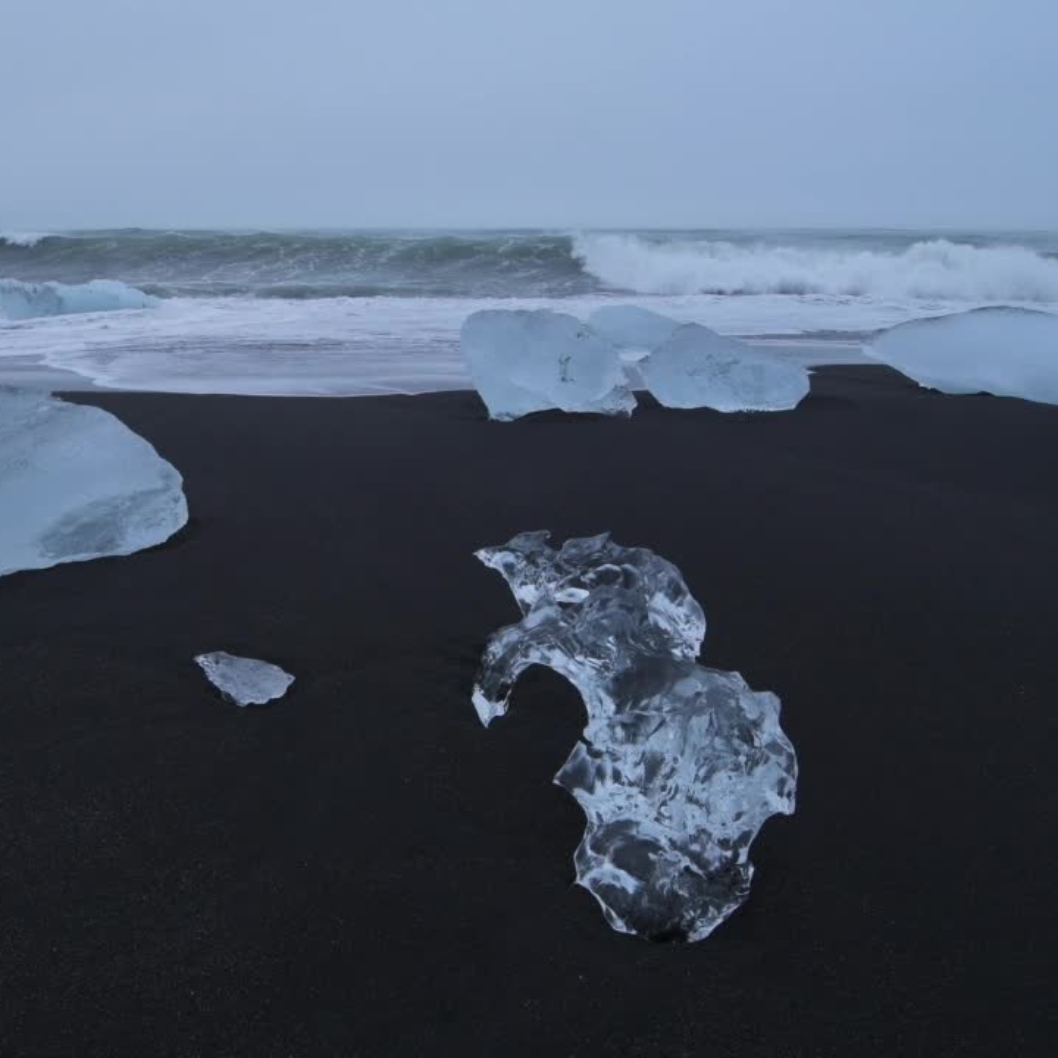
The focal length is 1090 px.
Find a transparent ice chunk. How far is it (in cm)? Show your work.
Position in the image: (645, 729)
Endpoints: (547, 534), (723, 917)
Apparent size = sqrt((723 - 547)^2 + (917 - 534)^2) = 422 px
Actual size ≈ 65.0 cm
Depth = focal length * actual size / apparent size = 1090 * 65.0 / 422 = 167.9 cm
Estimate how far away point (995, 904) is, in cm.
162.3
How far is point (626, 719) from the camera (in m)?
1.72
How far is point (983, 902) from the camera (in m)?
1.63
